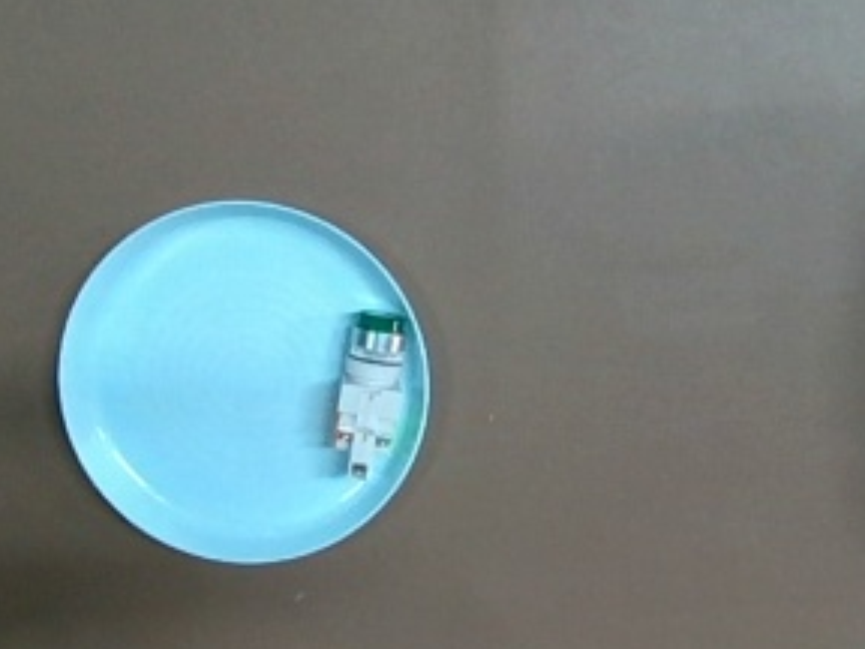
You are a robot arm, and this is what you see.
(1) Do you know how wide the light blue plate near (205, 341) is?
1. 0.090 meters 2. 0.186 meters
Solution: 2
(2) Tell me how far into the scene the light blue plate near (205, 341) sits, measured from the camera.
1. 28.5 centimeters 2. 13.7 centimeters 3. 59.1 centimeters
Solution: 3
